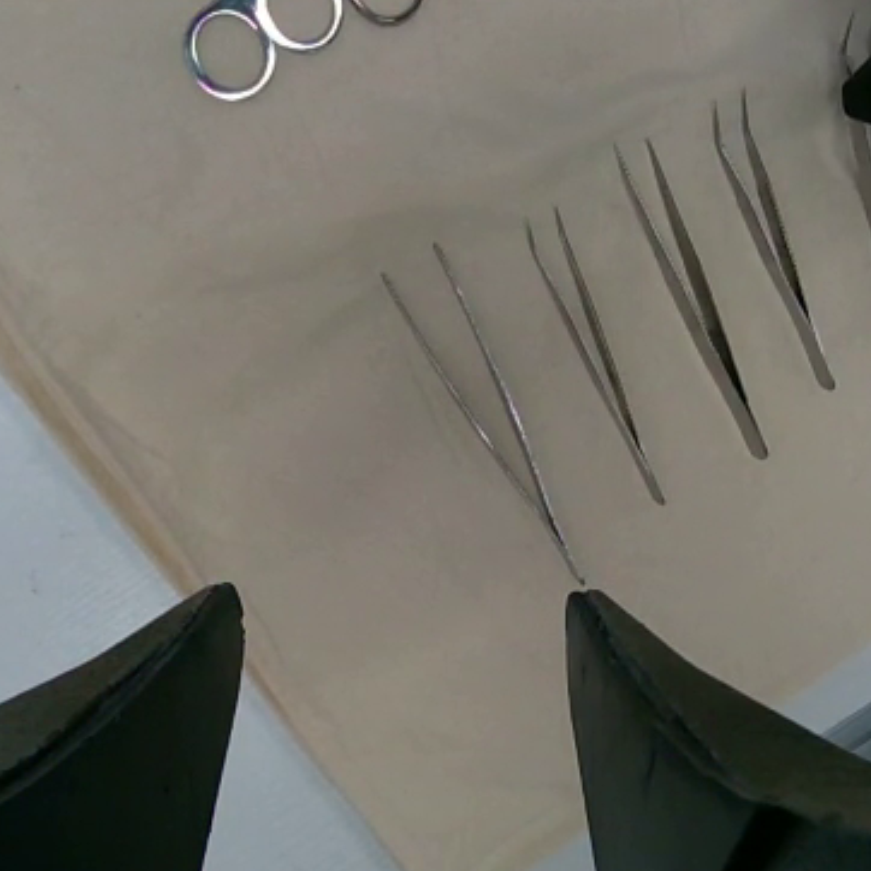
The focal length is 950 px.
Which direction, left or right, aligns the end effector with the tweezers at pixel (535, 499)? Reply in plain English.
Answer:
The side of the gripper that the tweezers at pixel (535, 499) is on is the right.
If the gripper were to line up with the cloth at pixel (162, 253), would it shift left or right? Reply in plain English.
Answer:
Horizontally, the cloth is offset from the gripper to the left.
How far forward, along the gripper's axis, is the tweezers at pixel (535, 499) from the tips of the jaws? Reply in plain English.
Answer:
Ignoring sideways offset, the tweezers at pixel (535, 499) are ahead of the fingertips along the gripper's axis by 0.147 m.
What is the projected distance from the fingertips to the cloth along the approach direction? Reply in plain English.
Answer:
The axial distance from the jaws to the cloth is 0.174 m.
